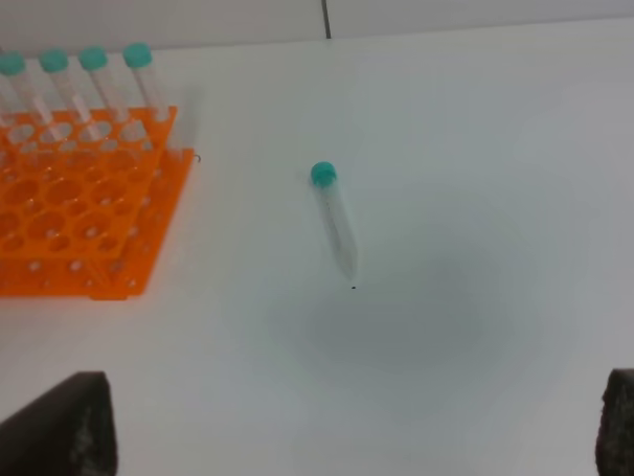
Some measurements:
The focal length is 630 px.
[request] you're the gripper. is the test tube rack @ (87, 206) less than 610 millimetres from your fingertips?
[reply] Yes.
